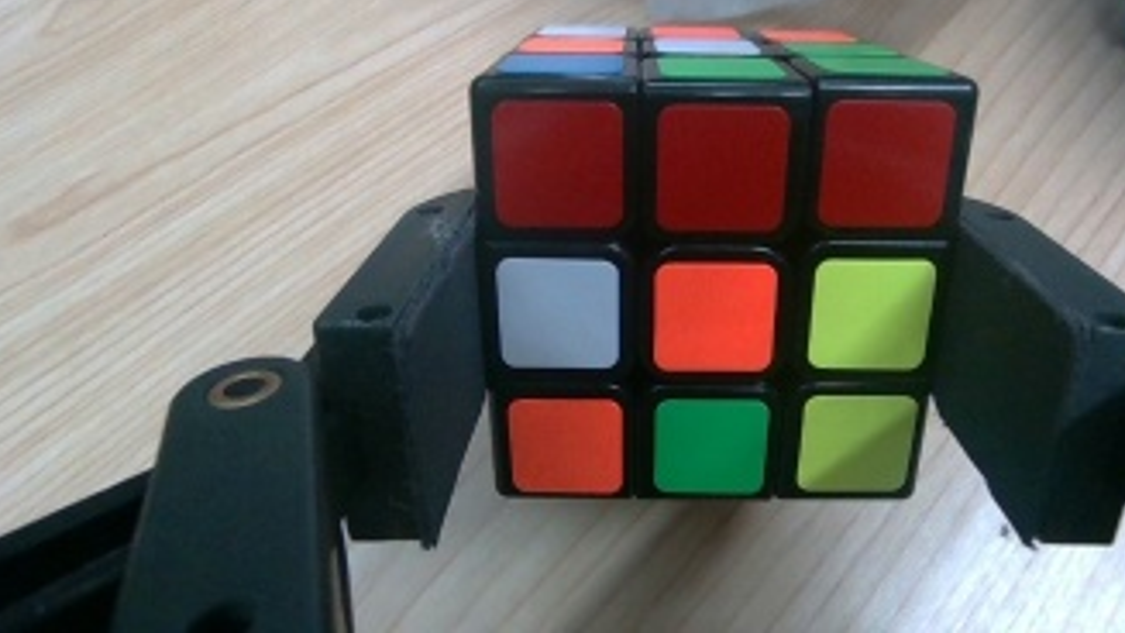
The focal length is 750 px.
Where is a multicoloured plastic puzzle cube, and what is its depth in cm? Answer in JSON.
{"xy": [720, 166], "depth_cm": 7.9}
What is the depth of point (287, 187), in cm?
16.6
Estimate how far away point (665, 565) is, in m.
0.126
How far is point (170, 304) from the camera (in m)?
0.151
